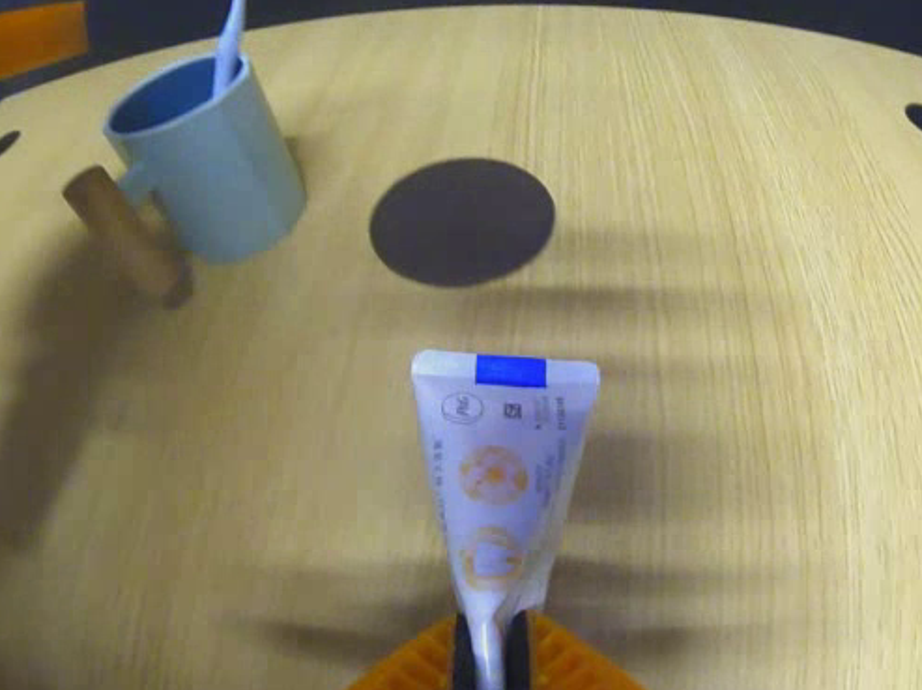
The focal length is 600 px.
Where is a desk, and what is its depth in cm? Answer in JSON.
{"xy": [870, 431], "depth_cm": 21.9}
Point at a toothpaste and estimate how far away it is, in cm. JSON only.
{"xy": [500, 477], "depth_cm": 14.0}
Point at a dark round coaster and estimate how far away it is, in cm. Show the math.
Pixel: (464, 221)
Edges: (371, 222), (554, 222)
Size in the image = 554 - 371 = 183 px
True size ≈ 9.8 cm
Depth = focal length * true size / size in the image = 600 * 9.8 / 183 = 32.1 cm
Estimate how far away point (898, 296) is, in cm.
25.3
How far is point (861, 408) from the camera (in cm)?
22.5
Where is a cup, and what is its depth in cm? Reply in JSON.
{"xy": [212, 159], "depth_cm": 24.8}
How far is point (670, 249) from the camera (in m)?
0.28
